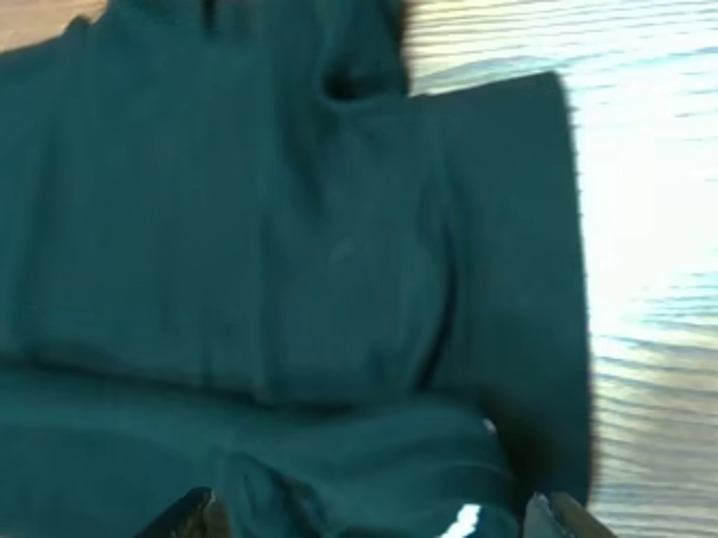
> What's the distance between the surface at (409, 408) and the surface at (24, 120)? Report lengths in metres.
0.296 m.
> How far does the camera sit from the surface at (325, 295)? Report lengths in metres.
0.347 m.
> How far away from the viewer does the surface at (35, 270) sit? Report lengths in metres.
0.420 m.
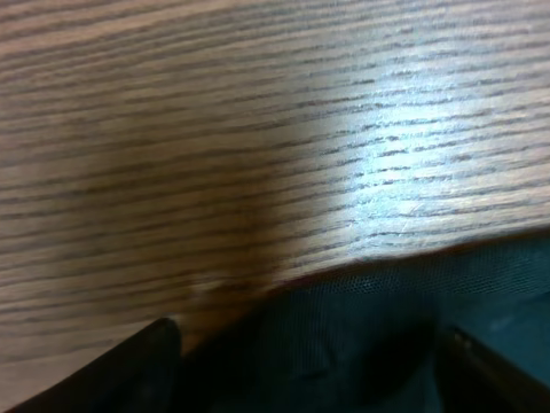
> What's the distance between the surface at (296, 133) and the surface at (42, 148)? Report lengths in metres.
0.072 m.
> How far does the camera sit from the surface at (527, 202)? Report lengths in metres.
0.103 m.
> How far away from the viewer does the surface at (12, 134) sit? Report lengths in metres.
0.112 m.
